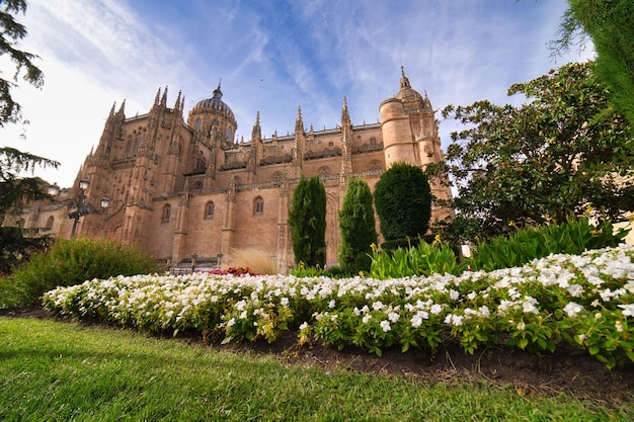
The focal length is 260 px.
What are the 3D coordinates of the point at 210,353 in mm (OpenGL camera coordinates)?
(-1364, -1823, -3352)

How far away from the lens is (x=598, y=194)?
6523 mm

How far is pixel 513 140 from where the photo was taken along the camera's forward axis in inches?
311

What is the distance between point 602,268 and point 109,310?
746 centimetres

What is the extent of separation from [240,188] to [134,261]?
58.0 ft

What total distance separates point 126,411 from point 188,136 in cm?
3733

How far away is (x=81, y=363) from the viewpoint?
2807 millimetres

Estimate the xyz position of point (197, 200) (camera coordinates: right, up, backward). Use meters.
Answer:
(-12.08, 1.03, -26.64)

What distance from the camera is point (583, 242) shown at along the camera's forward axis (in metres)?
4.56

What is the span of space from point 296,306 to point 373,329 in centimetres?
144

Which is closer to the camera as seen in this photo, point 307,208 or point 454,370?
point 454,370

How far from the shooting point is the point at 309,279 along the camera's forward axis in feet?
16.8

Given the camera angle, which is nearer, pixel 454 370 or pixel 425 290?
pixel 454 370

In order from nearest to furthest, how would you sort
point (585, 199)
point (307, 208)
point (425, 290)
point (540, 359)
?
point (540, 359) < point (425, 290) < point (585, 199) < point (307, 208)

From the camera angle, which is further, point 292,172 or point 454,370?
point 292,172

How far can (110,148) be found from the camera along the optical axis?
31750mm

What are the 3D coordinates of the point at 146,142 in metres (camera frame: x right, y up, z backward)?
(-18.64, 7.52, -28.67)

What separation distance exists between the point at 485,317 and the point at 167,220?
29994 mm

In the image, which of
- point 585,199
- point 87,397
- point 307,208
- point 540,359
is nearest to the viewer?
point 87,397

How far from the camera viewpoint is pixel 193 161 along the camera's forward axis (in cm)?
3375

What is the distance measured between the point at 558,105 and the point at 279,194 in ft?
65.3

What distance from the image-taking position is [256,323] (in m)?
3.43

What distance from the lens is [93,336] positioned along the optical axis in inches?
165
